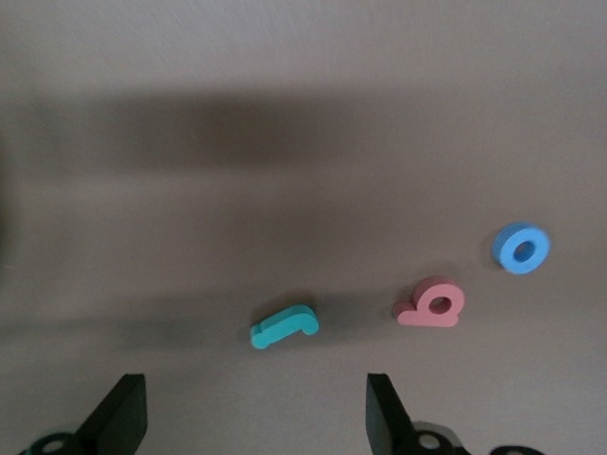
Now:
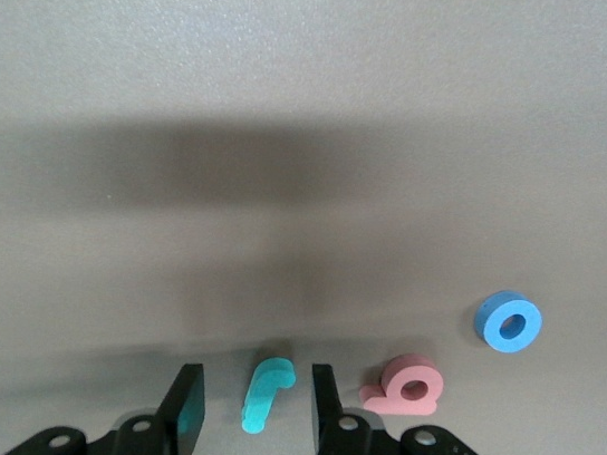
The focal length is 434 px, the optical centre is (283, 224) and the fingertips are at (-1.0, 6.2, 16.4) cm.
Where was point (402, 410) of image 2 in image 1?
[430, 323]
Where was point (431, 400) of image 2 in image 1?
[454, 314]
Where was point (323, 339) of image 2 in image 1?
[349, 272]
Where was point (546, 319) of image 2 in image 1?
[553, 245]
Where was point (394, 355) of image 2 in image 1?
[423, 276]
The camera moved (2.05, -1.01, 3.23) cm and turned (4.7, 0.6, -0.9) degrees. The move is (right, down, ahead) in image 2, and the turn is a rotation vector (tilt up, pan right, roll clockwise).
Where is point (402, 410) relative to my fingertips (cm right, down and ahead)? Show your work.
Match in image 1: (430, 323)
Lens distortion: small
Without the rotation = (430, 323) rotated by (-4.7, -0.6, 0.9) degrees = (426, 363)
Parallax in y = 363 - 410 = -47 px
Pixels from centre = 363 - 224 = 139 px
Depth = (focal length * move down - pixels from centre * move ahead) / parallax = (434 * (-1.01) - 139 * 3.23) / (-47) = (-438.34 - 448.97) / (-47) = -887.31 / (-47) = 18.9 cm
Right of the camera = (x - centre x) * depth / focal length = (402 - 283) * 18.9 / 434 = 5.2 cm
Down from the camera = (y - centre y) * depth / focal length = (410 - 224) * 18.9 / 434 = 8.1 cm
Offset = (right, down, depth) - fingertips = (5.2, 8.1, 18.9) - (-1.0, 6.2, 16.4) = (6.2, 1.9, 2.5) cm
Is that point where the fingertips would close? no
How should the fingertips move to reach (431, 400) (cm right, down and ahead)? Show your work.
Match in image 1: (454, 314)
Lens distortion: small
Without the rotation = (454, 314) rotated by (-4.7, -0.6, 0.9) degrees = (451, 354)
Parallax in y = 354 - 400 = -46 px
Pixels from centre = 354 - 224 = 130 px
Depth = (focal length * move down - pixels from centre * move ahead) / parallax = (434 * (-1.01) - 130 * 3.23) / (-46) = (-438.34 - 419.9) / (-46) = -858.24 / (-46) = 18.7 cm
Right of the camera = (x - centre x) * depth / focal length = (431 - 283) * 18.7 / 434 = 6.4 cm
Down from the camera = (y - centre y) * depth / focal length = (400 - 224) * 18.7 / 434 = 7.6 cm
Offset = (right, down, depth) - fingertips = (6.4, 7.6, 18.7) - (-1.0, 6.2, 16.4) = (7.4, 1.4, 2.3) cm
Is that point where the fingertips would close? no
